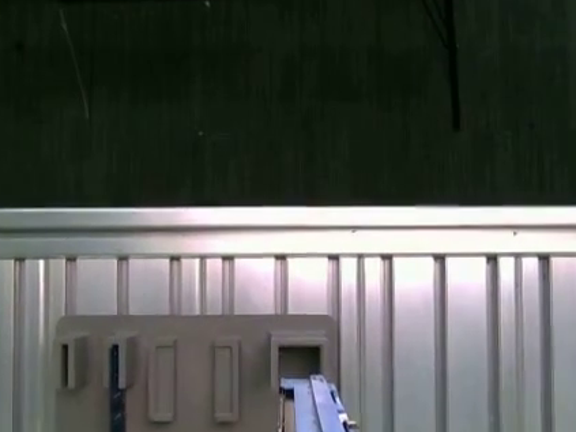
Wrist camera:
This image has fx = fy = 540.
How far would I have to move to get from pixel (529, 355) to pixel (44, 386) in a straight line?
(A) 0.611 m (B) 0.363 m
(B) 0.363 m
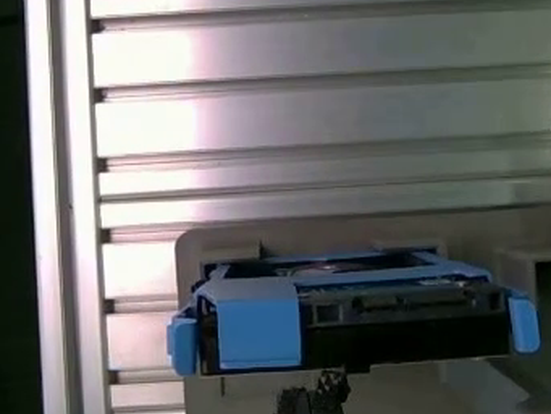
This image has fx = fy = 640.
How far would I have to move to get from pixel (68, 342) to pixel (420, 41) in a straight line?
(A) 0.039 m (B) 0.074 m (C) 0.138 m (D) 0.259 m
(D) 0.259 m
